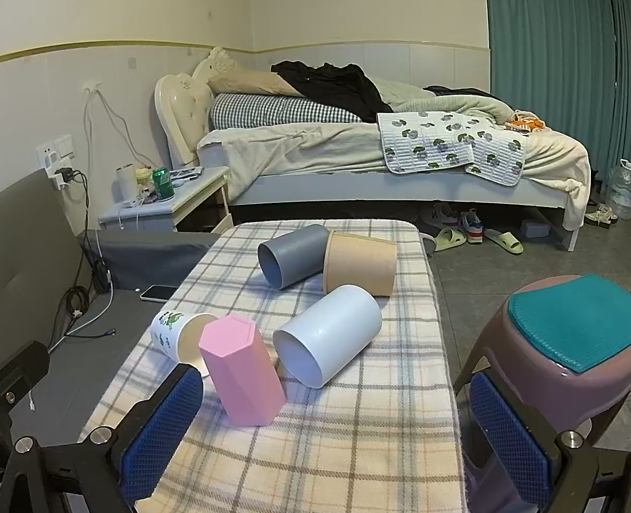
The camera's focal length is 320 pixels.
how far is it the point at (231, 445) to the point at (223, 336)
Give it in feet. 0.4 feet
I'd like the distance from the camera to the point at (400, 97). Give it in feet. 5.9 feet
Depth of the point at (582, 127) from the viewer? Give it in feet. 7.2 feet
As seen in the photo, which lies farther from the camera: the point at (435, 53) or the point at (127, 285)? the point at (435, 53)
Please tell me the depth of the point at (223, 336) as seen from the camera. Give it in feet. 0.8 feet
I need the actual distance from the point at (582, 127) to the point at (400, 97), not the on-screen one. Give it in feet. 7.2 feet
